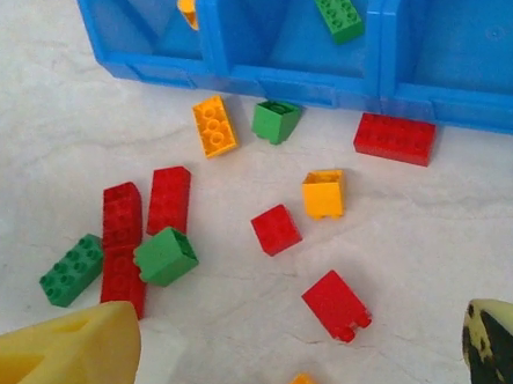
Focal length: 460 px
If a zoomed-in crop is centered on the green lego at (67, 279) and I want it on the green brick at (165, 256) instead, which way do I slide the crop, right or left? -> Right.
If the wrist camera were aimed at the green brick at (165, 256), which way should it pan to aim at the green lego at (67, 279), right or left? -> Left.
